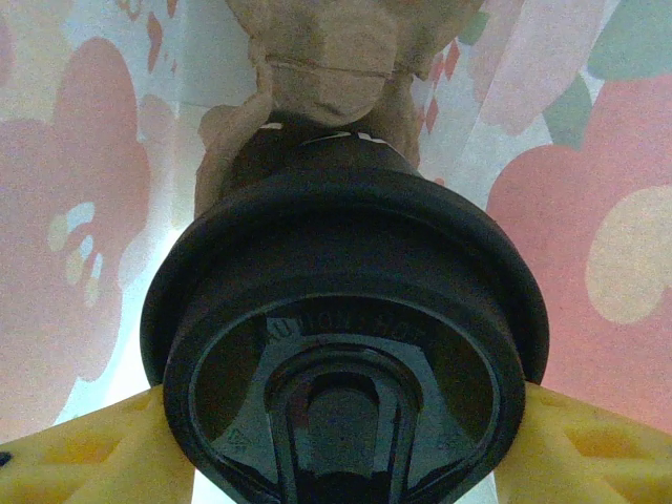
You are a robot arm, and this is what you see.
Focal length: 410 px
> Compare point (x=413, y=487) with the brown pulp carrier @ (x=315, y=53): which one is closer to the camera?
point (x=413, y=487)
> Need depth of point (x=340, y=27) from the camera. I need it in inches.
4.3 inches
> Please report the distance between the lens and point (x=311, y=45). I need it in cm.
11.2 centimeters
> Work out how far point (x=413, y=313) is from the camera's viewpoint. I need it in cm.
7.1 centimeters
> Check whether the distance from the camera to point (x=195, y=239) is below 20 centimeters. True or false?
true
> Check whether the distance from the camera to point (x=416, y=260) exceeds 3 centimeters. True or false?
true
